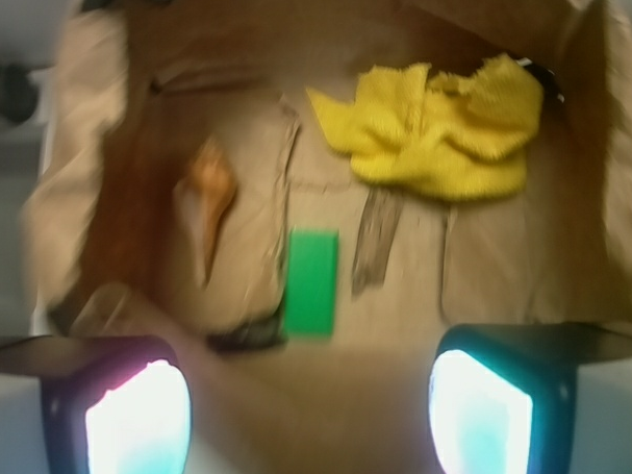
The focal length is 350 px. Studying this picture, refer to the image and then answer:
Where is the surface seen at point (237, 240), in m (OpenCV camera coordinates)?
(-0.049, 0.002, 0.216)

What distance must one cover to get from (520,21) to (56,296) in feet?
0.720

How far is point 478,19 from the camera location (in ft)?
0.551

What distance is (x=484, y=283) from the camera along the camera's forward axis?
217 mm

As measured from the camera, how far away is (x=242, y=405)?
0.678 feet

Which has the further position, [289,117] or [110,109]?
[289,117]

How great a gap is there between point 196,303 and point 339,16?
19.3 centimetres

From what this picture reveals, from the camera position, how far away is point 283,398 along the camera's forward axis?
0.208 metres

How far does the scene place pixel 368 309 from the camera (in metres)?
0.215

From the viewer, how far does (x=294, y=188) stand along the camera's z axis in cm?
22.2

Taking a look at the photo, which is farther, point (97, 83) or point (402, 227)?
point (402, 227)

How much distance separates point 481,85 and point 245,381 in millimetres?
212

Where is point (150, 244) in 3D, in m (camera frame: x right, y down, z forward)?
(-0.105, 0.005, 0.212)

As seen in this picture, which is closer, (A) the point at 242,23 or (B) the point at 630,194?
(B) the point at 630,194

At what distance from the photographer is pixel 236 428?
0.205m

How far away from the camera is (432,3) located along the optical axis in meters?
0.174

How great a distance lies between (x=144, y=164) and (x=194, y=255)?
68 mm

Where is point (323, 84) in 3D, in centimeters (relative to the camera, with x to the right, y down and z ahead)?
(0.5, -10.0, 22.5)

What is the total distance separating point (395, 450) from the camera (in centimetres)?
20.7

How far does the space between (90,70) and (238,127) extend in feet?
0.381

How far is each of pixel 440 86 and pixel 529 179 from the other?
0.081 metres
